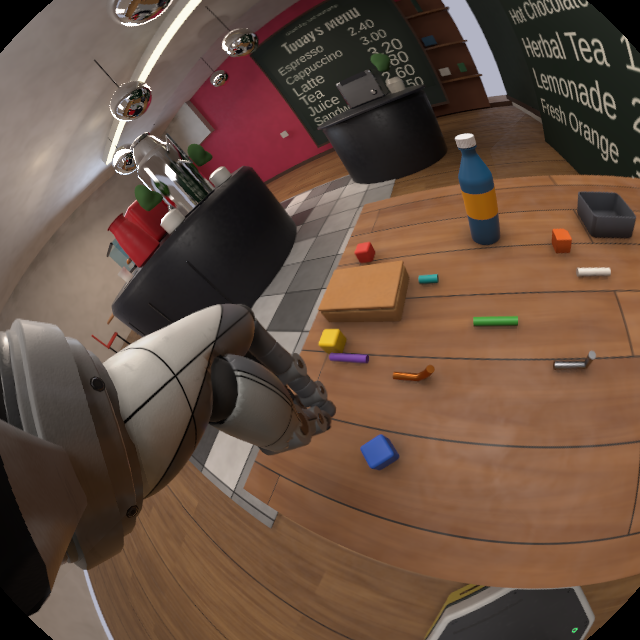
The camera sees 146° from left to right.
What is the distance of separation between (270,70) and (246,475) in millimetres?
6280

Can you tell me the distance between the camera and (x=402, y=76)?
274.7 cm

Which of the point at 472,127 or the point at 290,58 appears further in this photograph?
the point at 290,58

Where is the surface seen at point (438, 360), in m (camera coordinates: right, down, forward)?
(0.147, 0.050, 0.285)

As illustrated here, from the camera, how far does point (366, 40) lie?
230.2 cm

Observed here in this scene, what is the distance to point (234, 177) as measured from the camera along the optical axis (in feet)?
6.678

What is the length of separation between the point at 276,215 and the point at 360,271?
2.355 meters

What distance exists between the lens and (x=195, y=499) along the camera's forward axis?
49.92 inches

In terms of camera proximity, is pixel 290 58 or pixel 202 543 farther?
pixel 290 58

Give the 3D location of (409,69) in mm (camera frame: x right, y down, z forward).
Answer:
(1546, -4328, 2578)

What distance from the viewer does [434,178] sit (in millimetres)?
2051

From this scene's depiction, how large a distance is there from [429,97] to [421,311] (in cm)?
506.6

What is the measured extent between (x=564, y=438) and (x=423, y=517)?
167 mm

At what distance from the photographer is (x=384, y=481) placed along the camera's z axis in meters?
0.230

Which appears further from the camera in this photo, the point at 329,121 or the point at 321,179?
the point at 321,179

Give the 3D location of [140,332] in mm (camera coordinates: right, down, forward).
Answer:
(-1878, 131, 2161)

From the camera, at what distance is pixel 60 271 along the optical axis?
3.833m

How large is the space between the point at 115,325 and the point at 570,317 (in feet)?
25.161

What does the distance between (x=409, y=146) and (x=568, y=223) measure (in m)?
2.525

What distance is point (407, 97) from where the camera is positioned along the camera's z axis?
5.672 ft

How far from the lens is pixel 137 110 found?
1451 millimetres

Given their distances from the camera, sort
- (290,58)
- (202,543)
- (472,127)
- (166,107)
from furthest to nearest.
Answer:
(166,107), (290,58), (472,127), (202,543)

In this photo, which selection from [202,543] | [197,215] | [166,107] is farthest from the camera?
[166,107]
